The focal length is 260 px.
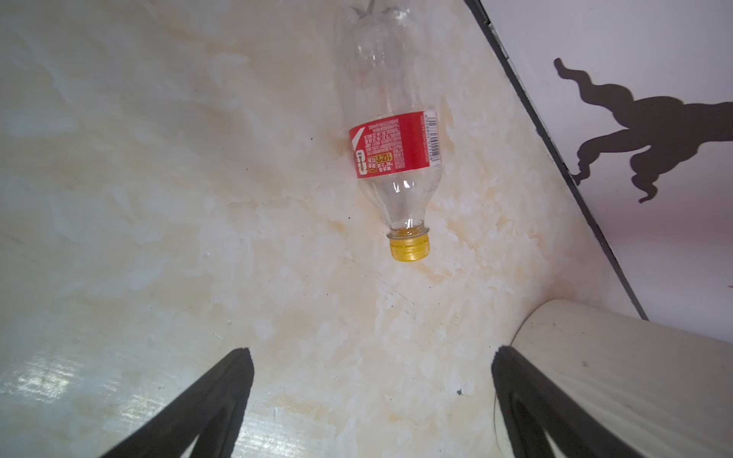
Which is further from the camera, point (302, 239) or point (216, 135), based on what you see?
point (302, 239)

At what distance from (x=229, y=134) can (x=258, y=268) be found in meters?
0.084

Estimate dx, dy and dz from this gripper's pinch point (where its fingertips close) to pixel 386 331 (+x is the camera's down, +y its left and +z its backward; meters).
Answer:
(0.043, -0.015, -0.135)

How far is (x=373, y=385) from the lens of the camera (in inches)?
8.99

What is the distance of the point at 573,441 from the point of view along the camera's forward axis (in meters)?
0.062

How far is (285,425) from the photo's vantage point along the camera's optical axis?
194 millimetres

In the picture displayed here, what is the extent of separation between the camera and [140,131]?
14.2 centimetres

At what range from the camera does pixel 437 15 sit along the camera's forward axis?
9.01 inches

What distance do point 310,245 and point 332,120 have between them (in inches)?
3.51

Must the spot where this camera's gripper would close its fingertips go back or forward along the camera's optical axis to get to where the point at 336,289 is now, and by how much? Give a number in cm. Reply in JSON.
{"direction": "forward", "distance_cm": 10.9}

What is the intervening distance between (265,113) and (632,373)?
1.229 feet

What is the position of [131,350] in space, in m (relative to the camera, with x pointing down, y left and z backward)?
(0.071, 0.138, -0.147)

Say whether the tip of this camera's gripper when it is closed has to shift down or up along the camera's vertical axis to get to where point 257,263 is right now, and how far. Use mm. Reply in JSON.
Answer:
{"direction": "up", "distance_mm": 22}

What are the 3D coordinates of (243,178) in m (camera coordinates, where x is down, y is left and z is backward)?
(-0.025, 0.082, -0.167)

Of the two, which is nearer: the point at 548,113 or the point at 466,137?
the point at 466,137

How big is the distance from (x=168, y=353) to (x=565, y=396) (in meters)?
0.199

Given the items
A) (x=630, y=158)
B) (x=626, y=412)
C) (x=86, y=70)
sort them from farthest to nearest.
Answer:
(x=630, y=158) → (x=626, y=412) → (x=86, y=70)

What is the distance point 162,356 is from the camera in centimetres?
15.5

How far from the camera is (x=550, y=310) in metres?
0.330

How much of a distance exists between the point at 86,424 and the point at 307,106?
0.218 metres

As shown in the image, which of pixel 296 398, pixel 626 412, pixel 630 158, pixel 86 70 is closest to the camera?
pixel 86 70

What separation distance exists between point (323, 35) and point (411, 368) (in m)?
0.277

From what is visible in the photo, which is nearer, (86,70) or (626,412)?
(86,70)

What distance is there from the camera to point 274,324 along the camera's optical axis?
0.184 m

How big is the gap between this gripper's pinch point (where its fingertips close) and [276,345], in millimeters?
118

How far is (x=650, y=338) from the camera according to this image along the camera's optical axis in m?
0.253

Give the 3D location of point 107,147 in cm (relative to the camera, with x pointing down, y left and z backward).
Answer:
(-3.6, 14.0, -13.6)
